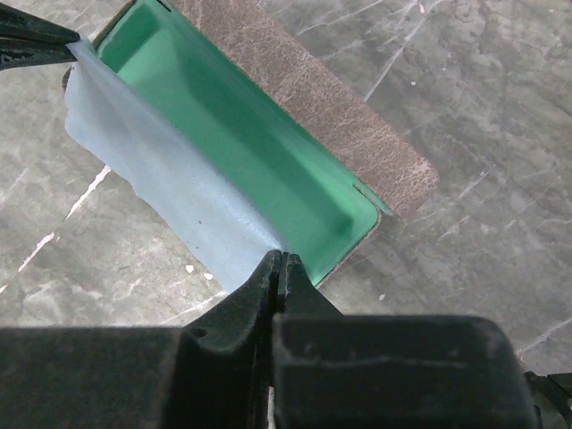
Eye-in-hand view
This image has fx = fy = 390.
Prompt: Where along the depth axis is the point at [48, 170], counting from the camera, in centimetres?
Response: Roughly 21.6 centimetres from the viewpoint.

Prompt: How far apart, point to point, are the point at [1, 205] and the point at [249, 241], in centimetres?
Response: About 15.4 centimetres apart.

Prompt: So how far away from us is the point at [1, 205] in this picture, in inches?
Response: Estimated at 8.7 inches.

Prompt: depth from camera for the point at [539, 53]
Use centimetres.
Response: The point at [539, 53] sits about 17.2 centimetres away.

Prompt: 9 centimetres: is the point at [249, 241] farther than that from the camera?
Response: Yes.

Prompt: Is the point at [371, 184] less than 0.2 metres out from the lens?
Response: Yes.

